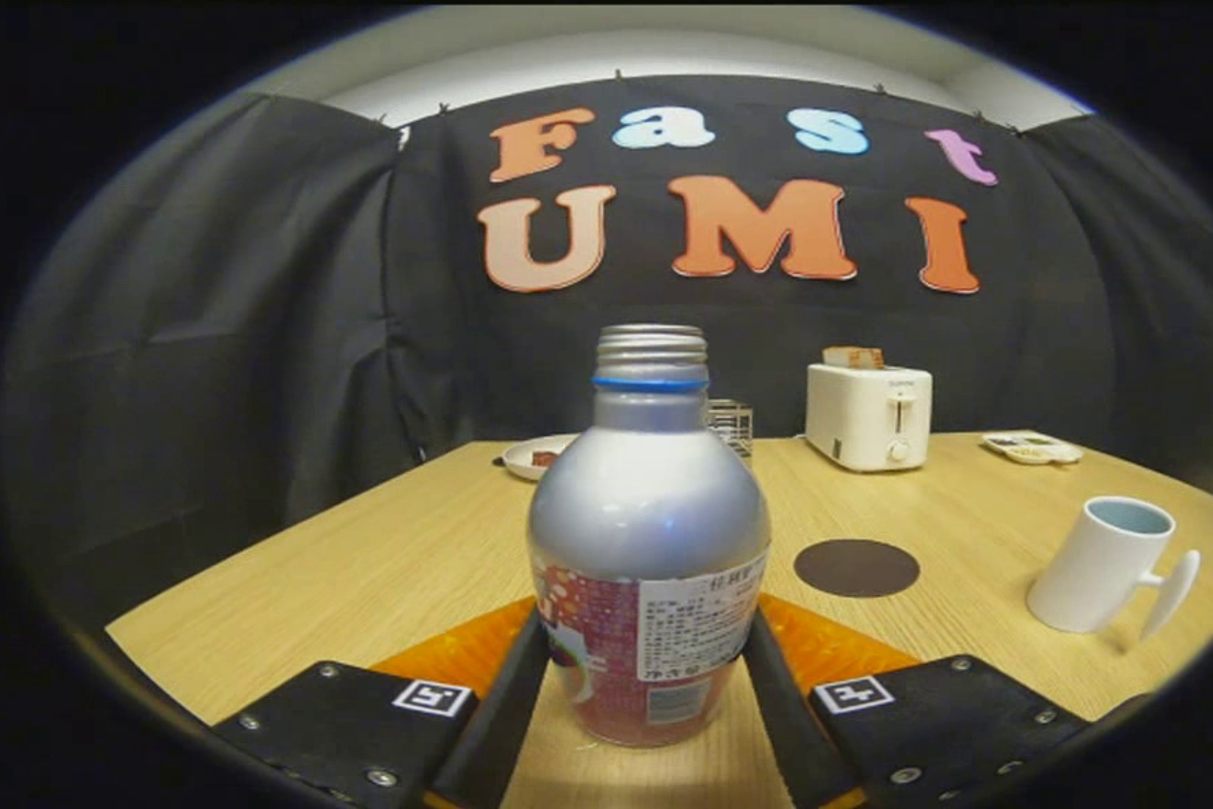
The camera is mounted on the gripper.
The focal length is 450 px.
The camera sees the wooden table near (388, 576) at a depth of 0.314 m.
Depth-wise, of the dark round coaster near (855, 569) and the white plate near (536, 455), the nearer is the dark round coaster.
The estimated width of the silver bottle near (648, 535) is 0.061 m.
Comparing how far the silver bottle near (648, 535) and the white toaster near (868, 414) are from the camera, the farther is the white toaster.
